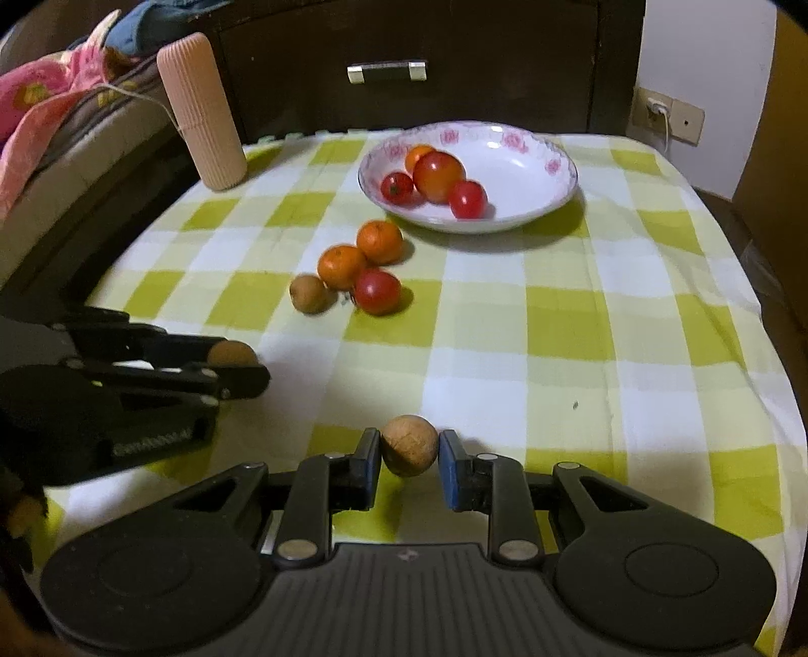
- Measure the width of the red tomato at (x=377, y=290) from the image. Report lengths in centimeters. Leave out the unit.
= 3.0
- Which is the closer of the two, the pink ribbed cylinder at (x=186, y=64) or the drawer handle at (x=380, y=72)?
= pink ribbed cylinder
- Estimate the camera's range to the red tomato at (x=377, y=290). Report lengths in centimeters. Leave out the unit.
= 22.9
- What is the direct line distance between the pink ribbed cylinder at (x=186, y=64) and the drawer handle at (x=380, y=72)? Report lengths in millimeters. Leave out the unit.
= 209
